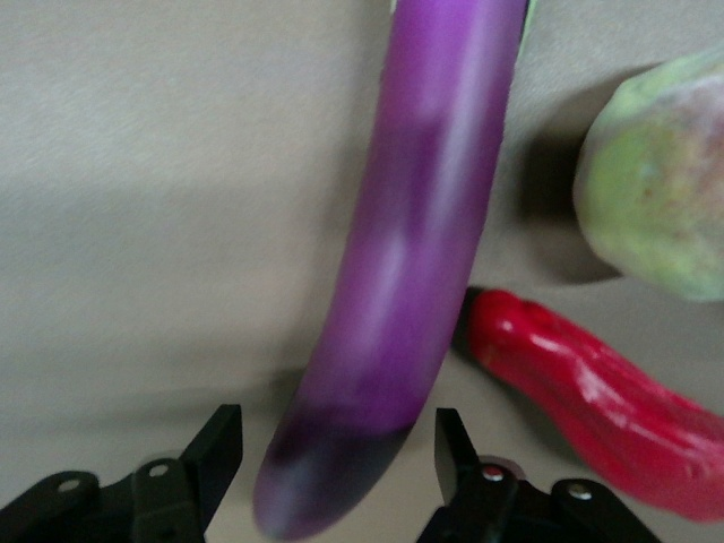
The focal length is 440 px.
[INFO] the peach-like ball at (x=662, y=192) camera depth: 11 cm.
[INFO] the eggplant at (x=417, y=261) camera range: 12 cm.
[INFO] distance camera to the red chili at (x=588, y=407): 14 cm.
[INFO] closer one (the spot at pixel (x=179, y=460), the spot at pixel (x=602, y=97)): The spot at pixel (x=179, y=460).
